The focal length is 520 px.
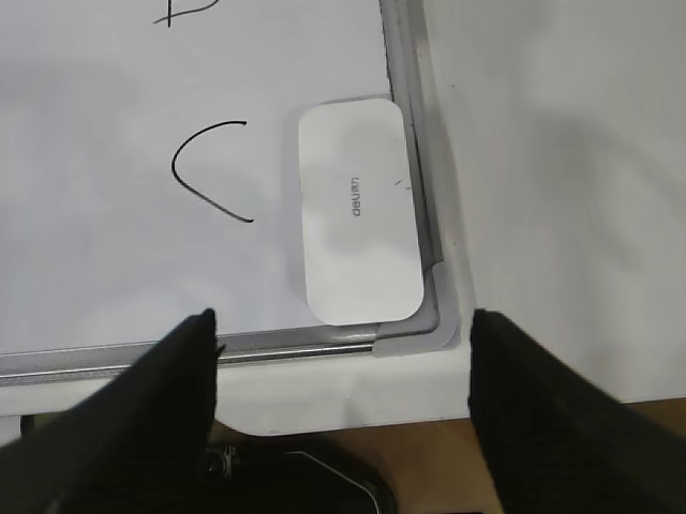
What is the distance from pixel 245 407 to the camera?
0.968ft

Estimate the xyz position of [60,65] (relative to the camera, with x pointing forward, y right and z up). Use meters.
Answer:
(0.367, -0.197, 0.119)

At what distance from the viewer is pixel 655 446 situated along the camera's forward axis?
2.79 inches

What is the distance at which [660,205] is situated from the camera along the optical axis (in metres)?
0.307

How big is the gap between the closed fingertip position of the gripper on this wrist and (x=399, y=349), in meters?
0.164

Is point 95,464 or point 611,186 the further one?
point 611,186

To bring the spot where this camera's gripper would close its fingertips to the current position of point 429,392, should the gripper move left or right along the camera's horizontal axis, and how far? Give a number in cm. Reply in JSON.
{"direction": "right", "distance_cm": 4.7}

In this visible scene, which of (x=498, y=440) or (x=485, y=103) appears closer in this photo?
(x=498, y=440)

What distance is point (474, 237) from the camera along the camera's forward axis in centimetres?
31.2

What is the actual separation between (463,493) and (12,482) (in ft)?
0.959

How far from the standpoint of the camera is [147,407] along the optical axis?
8.2 centimetres

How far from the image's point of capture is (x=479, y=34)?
350mm

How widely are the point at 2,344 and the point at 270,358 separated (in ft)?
0.529

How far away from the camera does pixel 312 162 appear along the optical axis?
0.954ft

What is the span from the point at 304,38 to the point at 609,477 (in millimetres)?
338

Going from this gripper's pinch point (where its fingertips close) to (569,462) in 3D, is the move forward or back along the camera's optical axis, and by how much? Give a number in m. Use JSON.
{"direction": "back", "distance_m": 0.044}

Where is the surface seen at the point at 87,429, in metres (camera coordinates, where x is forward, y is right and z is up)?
(0.073, -0.036, -0.027)

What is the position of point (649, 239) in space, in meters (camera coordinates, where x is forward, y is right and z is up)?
(0.302, 0.173, -0.001)

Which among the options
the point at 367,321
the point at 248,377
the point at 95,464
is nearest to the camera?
the point at 95,464

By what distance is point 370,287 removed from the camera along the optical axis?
26.9 cm

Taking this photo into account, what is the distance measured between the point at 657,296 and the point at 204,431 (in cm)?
27.1

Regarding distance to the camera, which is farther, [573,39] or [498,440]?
[573,39]

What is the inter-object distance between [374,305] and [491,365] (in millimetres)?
161

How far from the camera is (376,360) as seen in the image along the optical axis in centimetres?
29.6

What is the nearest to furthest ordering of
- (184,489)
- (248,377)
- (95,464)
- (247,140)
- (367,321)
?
(95,464) → (184,489) → (367,321) → (248,377) → (247,140)

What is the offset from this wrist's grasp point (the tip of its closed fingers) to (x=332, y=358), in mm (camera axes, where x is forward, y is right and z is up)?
(175, -6, -43)
